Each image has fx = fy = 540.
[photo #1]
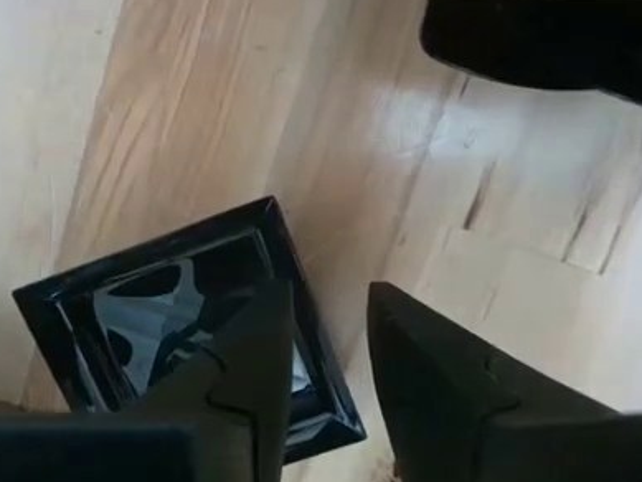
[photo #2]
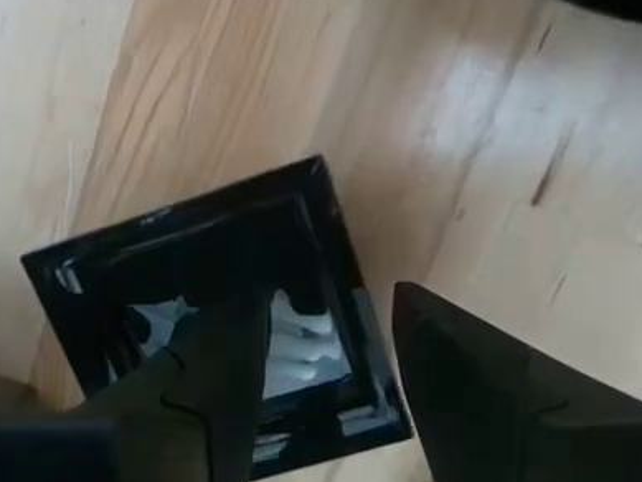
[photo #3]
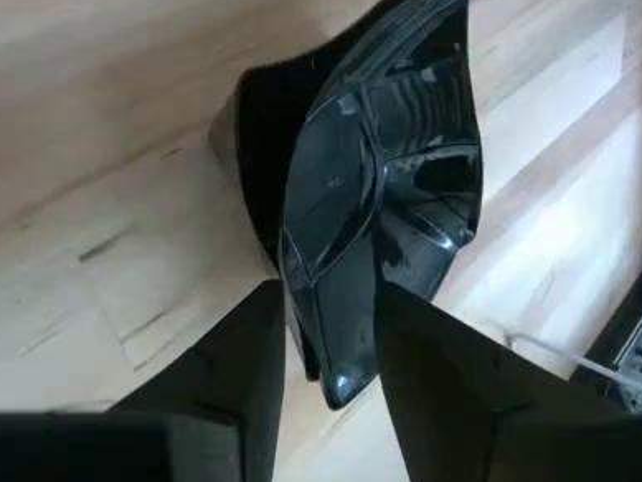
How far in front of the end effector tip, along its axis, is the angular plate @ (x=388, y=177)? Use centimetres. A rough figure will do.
4 cm.

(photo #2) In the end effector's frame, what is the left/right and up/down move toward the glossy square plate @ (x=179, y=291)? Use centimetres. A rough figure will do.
Left by 3 cm and up by 0 cm.

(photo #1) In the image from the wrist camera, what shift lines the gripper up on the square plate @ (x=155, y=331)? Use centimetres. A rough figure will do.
Left by 4 cm and down by 2 cm.

